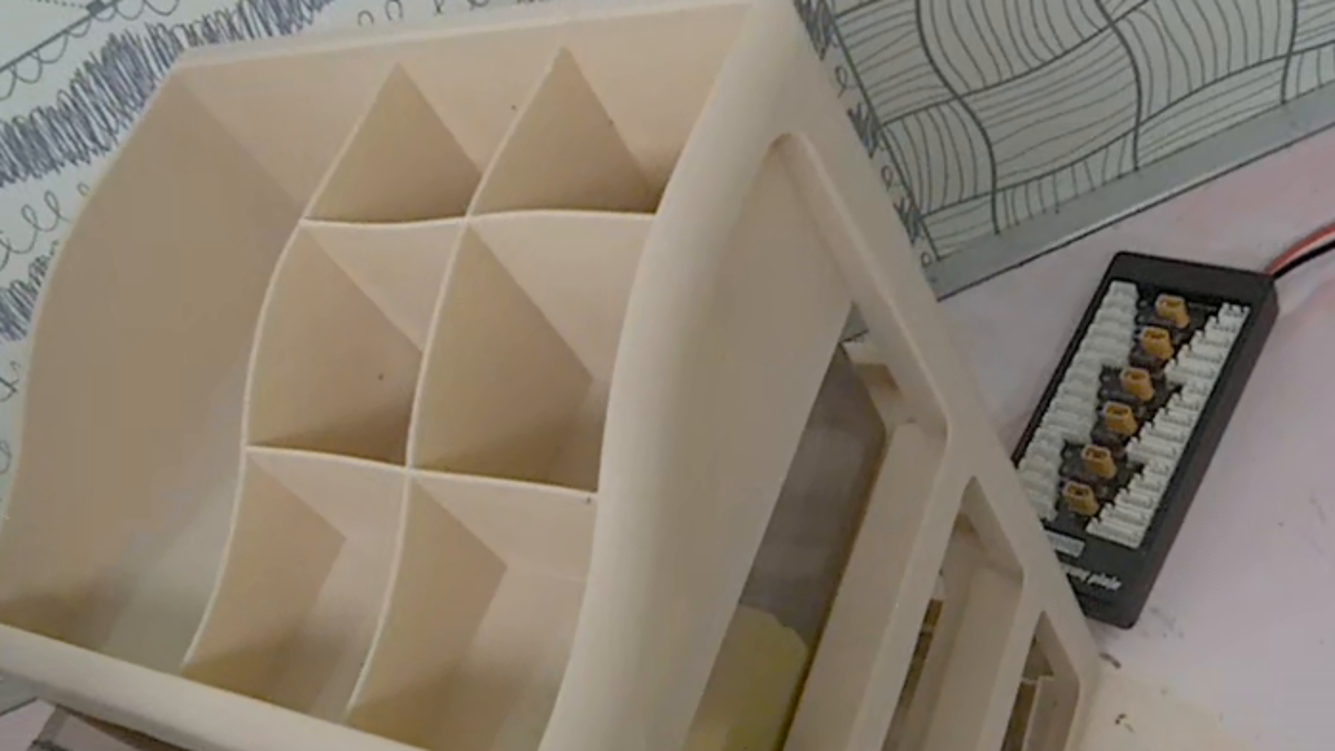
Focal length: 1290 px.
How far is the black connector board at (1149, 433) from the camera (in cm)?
49.8
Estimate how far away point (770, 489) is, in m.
0.272
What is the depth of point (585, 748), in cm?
22.1
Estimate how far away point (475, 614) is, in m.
0.272
